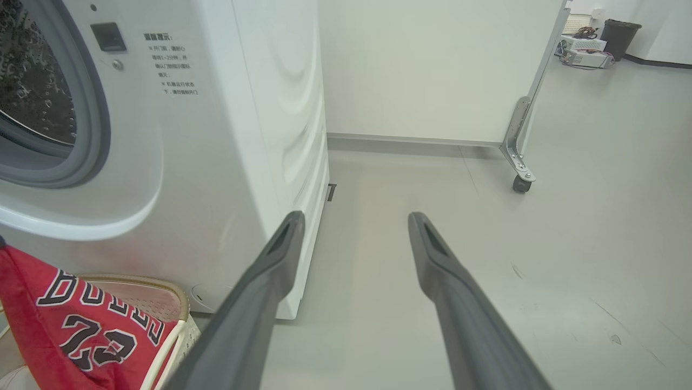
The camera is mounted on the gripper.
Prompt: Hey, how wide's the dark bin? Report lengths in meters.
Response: 0.24 m

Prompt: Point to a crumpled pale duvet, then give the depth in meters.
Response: Not in the image

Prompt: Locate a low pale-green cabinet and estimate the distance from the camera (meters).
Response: Not in view

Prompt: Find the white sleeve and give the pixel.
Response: No white sleeve in view

